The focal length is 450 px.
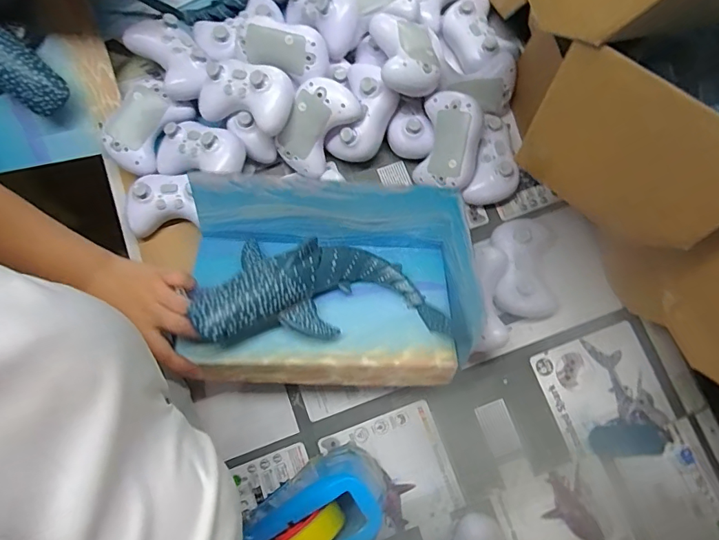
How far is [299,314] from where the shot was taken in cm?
43.8

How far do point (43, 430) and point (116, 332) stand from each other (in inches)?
2.72

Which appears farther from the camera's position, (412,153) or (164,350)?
(412,153)

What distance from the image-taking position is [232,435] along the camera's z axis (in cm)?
49.6

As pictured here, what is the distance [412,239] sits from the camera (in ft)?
1.70

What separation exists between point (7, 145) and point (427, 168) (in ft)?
1.66

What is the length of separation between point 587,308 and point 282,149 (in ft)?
1.34

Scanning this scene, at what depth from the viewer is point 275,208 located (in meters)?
0.48

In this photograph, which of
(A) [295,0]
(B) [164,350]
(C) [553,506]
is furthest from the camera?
(A) [295,0]

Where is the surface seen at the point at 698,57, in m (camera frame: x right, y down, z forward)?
(0.296, -0.185, 0.391)

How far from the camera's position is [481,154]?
537mm

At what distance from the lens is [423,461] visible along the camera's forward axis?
1.627ft

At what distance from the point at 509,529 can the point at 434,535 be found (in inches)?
3.20

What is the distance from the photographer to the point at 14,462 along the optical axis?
183 mm

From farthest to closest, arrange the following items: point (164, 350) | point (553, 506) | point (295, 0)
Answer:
point (295, 0) > point (553, 506) > point (164, 350)

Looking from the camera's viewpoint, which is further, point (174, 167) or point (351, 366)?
point (174, 167)

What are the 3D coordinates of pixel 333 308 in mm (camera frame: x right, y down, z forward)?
(-27, 41, 472)

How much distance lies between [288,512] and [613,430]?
1.196 feet

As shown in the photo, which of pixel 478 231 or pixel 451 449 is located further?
pixel 478 231

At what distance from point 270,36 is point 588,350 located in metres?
0.51

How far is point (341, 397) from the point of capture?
508 millimetres

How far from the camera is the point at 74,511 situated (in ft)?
0.63

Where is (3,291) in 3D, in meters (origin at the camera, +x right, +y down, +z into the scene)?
(-0.180, 0.011, 0.228)
